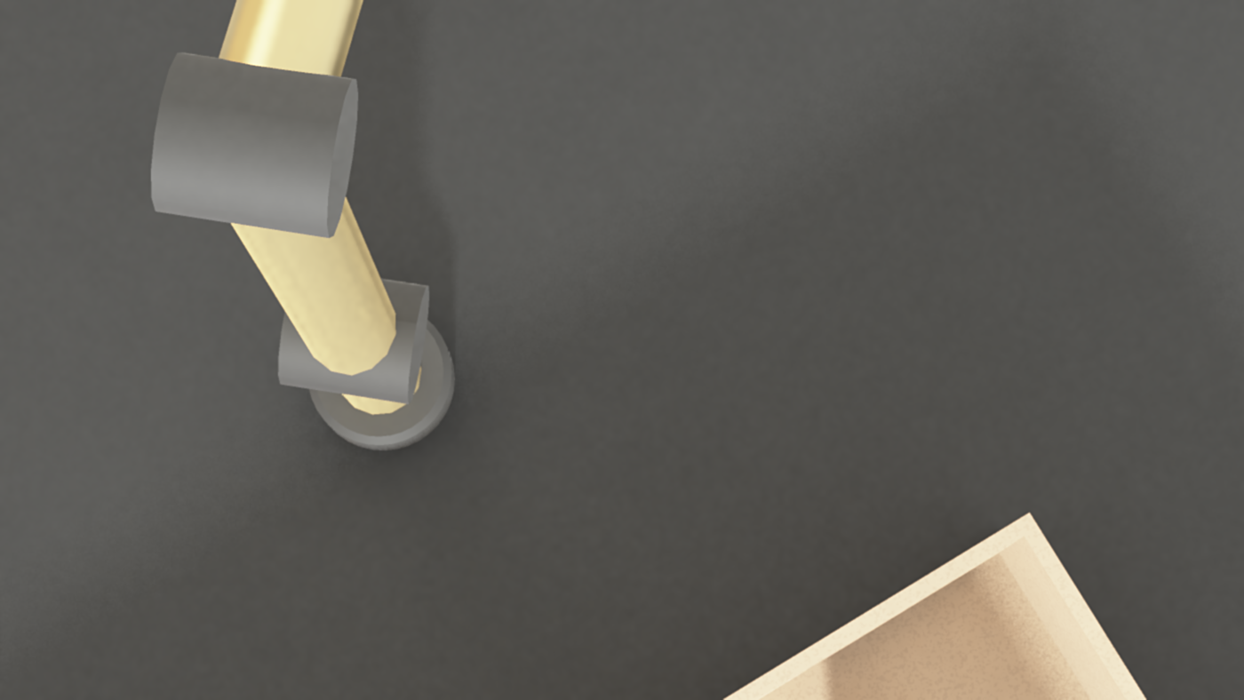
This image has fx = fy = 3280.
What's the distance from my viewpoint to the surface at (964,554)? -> 1.60 meters
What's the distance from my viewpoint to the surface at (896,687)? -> 1.71 meters
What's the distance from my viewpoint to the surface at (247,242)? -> 1.25 meters
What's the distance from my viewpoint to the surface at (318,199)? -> 1.13 meters
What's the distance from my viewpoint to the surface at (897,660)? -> 1.71 meters
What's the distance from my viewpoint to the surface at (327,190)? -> 1.13 meters
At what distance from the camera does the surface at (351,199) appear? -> 1.75 meters
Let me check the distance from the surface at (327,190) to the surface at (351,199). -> 0.62 meters
